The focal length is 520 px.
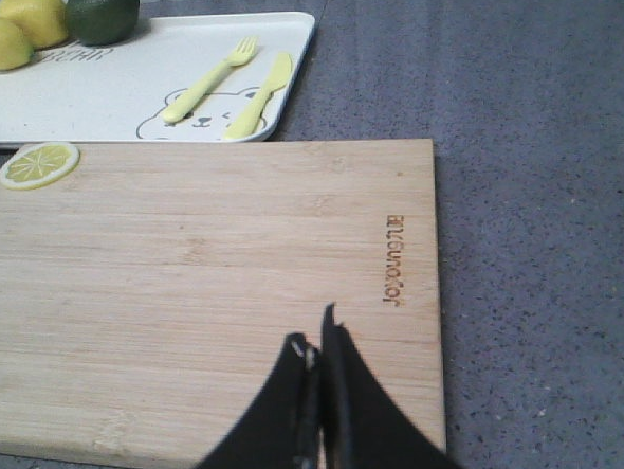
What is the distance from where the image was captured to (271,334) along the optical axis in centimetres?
26.0

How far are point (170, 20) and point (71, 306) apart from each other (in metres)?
0.441

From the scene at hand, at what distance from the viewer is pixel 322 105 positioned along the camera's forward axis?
0.454 m

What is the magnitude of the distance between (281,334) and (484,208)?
0.527ft

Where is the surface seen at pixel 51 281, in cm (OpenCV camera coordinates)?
(-15.2, 2.7, 30.5)

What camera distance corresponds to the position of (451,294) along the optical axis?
286 mm

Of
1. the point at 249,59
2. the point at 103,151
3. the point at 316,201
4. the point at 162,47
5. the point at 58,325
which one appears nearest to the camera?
the point at 58,325

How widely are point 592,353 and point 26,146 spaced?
0.414m

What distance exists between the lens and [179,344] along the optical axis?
0.859 ft

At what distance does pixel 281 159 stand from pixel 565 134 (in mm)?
207

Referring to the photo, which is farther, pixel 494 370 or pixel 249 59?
pixel 249 59

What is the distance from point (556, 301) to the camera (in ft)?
0.907

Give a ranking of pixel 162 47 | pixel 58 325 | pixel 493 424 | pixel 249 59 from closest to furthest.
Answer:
pixel 493 424
pixel 58 325
pixel 249 59
pixel 162 47

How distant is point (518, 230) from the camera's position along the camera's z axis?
317 mm

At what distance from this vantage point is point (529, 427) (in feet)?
0.752

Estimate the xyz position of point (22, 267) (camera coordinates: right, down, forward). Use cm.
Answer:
(-17.4, 2.0, 31.6)

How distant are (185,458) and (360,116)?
301 millimetres

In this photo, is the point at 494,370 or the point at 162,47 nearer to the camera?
the point at 494,370

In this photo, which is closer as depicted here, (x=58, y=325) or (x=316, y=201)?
(x=58, y=325)

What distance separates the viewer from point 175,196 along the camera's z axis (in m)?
0.352

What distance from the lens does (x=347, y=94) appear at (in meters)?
0.464

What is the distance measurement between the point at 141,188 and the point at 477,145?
24.4 centimetres

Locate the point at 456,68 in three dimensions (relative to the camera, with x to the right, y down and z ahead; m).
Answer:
(0.132, -0.152, 0.477)
